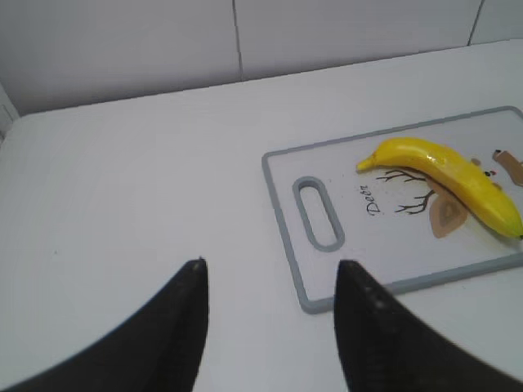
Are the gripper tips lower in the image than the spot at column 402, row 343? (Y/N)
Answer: N.
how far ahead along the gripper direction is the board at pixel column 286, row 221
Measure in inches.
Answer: 12.7in.
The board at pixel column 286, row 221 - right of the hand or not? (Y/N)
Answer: Y.
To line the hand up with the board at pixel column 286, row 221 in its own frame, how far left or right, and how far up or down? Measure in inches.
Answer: 0.9in to the right, then 5.2in down.
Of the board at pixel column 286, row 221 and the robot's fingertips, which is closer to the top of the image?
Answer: The board at pixel column 286, row 221.
